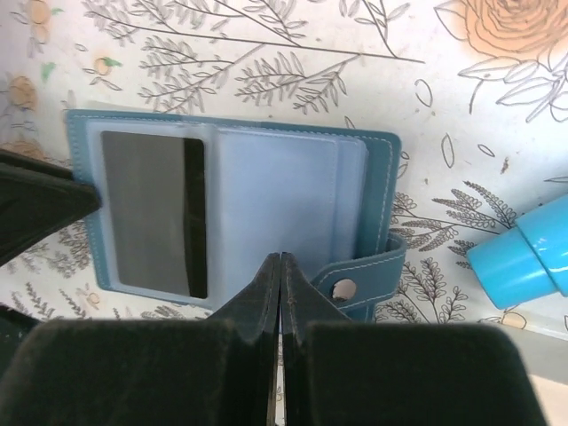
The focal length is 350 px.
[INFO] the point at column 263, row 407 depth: 2.6 inches
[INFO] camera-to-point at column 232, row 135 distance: 5.7 inches
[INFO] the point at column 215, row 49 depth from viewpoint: 6.0 inches
